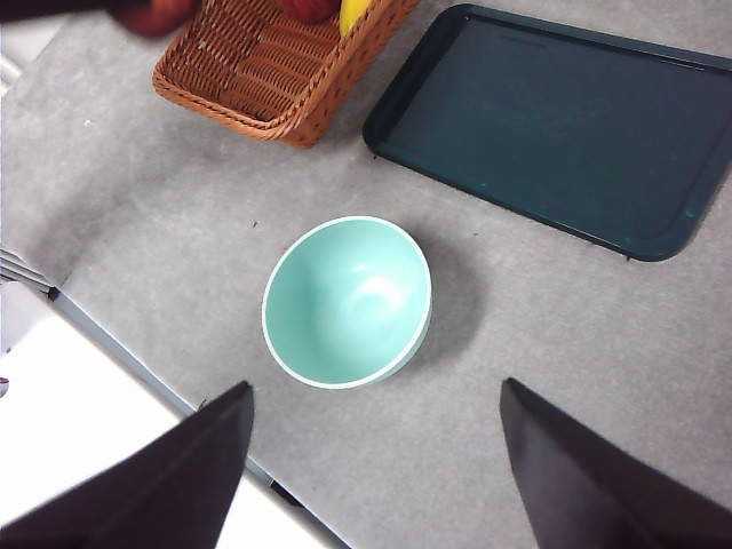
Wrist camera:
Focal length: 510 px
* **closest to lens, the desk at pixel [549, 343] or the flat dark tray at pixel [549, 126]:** the desk
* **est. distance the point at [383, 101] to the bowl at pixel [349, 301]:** 18.6 cm
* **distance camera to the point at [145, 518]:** 7.7 cm
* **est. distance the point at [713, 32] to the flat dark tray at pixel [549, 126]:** 13.6 cm
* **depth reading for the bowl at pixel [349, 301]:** 39.7 cm
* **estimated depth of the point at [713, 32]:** 38.0 cm
